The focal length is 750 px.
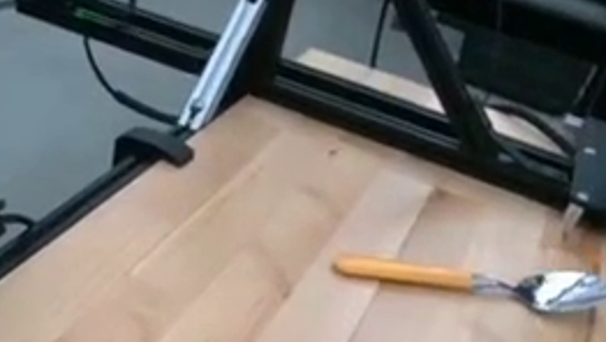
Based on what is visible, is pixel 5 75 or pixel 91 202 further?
pixel 5 75

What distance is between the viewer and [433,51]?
693mm

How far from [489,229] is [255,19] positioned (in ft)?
0.90

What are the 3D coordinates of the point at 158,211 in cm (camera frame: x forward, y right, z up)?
(53.6, -10.5, -2.9)

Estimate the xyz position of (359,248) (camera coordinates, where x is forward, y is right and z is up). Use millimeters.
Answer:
(566, 39, -58)

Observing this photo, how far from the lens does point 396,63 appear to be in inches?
34.34

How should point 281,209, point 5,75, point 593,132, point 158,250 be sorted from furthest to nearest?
point 5,75 > point 593,132 > point 281,209 > point 158,250

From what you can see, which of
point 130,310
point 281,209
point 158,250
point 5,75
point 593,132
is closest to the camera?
point 130,310

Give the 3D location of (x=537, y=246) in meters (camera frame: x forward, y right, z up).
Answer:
(0.636, 0.181, -0.062)

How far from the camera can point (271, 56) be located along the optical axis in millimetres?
739

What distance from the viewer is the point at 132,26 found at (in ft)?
2.62

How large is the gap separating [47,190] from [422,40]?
1572 mm

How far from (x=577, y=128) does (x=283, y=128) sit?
30.7 centimetres

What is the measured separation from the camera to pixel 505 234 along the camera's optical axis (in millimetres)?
638

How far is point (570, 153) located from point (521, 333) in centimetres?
29.1

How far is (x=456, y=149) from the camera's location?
0.72m

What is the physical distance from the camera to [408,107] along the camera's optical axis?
2.523 feet

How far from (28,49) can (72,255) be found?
258.4 cm

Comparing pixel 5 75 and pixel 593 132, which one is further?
pixel 5 75

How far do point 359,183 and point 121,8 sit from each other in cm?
34.5

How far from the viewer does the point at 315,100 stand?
745 mm

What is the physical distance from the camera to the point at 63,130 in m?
2.36

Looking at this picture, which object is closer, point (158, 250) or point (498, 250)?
point (158, 250)
